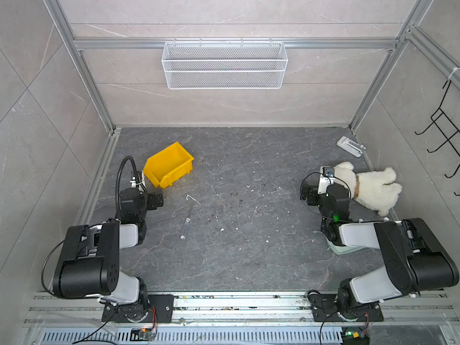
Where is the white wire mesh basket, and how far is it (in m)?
(201, 68), 1.029 m
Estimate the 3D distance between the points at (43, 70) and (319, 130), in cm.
113.5
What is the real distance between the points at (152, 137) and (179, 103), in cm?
20.2
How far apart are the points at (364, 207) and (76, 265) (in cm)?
93.2
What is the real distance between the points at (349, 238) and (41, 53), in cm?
105.0
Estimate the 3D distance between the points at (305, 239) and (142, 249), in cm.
56.2
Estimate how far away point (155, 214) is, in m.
0.948
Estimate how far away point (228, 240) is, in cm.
88.4
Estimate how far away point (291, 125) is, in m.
1.265
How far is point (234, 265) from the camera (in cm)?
83.3
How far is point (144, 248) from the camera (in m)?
0.870
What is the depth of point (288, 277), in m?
0.811
